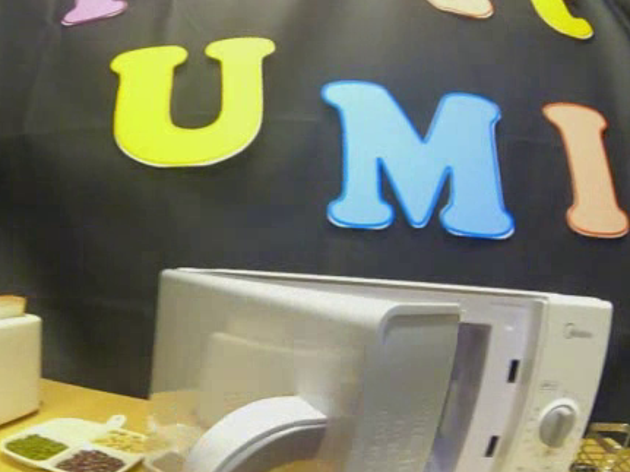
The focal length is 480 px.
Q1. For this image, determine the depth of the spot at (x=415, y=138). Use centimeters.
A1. 83.8

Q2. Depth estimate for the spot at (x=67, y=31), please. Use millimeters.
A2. 913

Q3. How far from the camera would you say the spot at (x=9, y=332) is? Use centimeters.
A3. 50.6

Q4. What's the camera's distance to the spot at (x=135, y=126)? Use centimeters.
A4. 84.1

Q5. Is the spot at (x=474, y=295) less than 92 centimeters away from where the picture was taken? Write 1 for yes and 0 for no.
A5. 1

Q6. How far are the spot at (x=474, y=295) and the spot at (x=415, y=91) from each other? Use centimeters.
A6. 60.9

